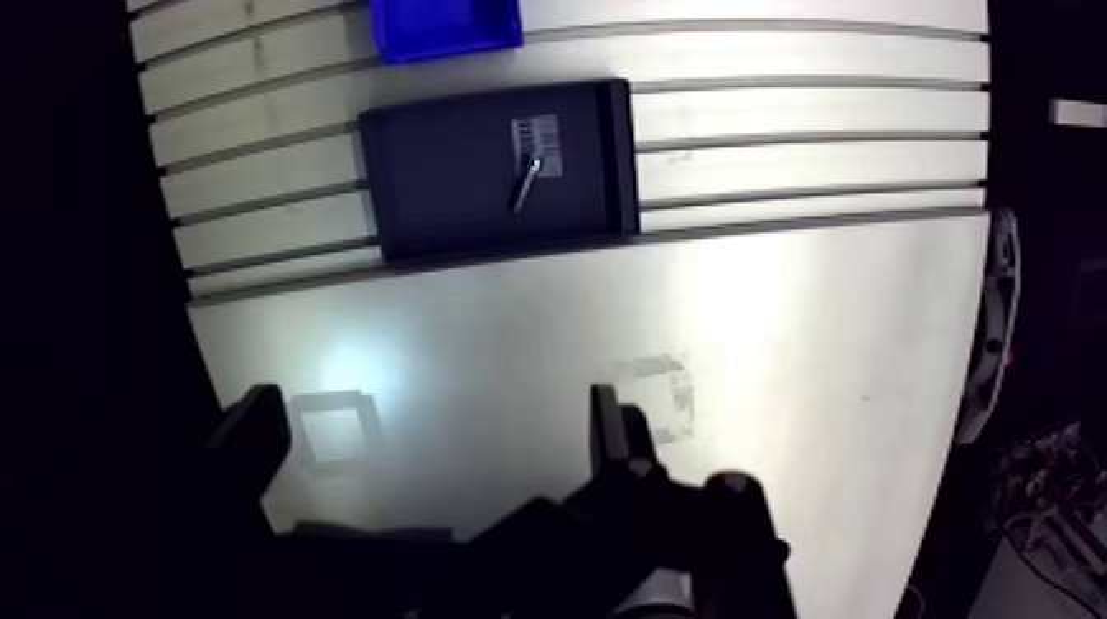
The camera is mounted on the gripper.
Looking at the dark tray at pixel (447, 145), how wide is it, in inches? Roughly 5in
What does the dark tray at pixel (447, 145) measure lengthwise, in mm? Roughly 209mm
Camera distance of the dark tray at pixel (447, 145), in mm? Roughly 487mm
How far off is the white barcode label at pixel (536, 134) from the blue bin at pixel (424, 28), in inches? Roughly 5in
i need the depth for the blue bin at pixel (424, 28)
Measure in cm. Roughly 45cm
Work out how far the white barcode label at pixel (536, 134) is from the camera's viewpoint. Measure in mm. Roughly 487mm
